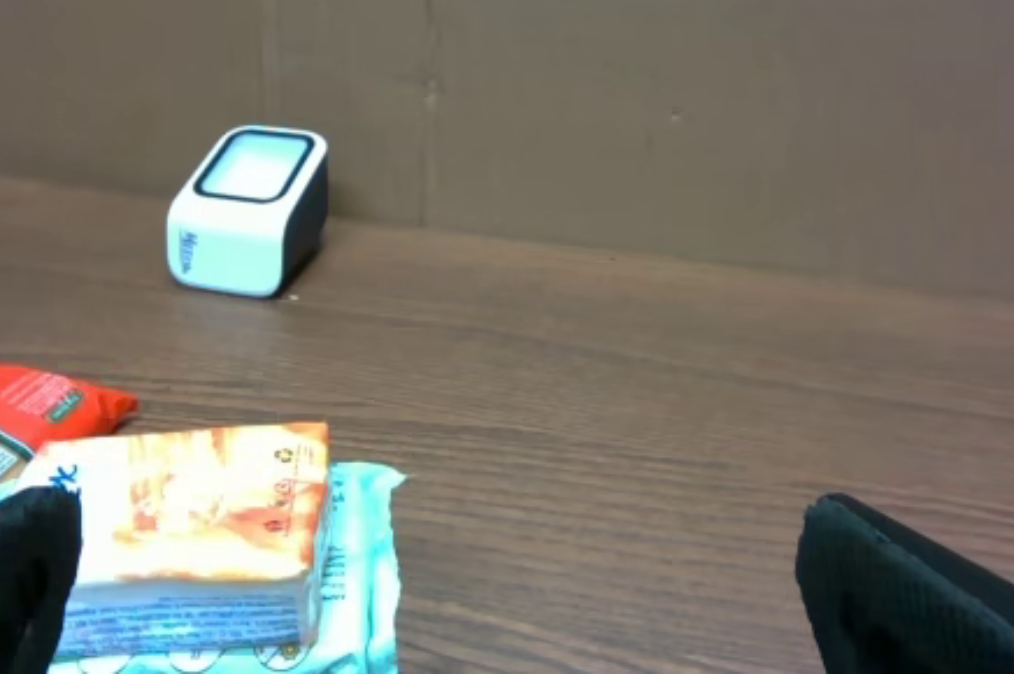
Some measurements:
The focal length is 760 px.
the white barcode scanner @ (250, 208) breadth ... 11.5 centimeters
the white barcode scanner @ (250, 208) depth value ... 52.2 centimeters
